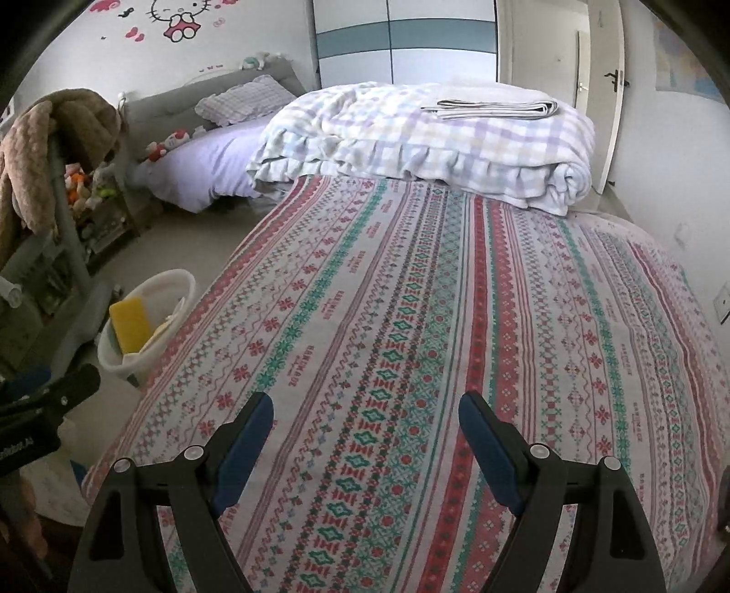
lens-to-folded checked quilt at x=425, y=141 distance: 14.2in
true distance the folded cloth at x=492, y=106 to the patterned bed cover at x=434, y=319: 13.6in
dist the surface at x=398, y=281 to the surface at x=229, y=147: 30.4in
measured depth of the folded cloth at x=492, y=106: 11.7in
the surface at x=299, y=318 distance from the folded checked quilt at x=425, y=141: 12.9in
the surface at x=229, y=147 rearward offset from the patterned bed cover at x=434, y=319: 16.5in
camera proximity the surface at x=299, y=318 vs the surface at x=305, y=389: the surface at x=305, y=389
the surface at x=478, y=159 compared to the surface at x=151, y=348, nearer: the surface at x=151, y=348
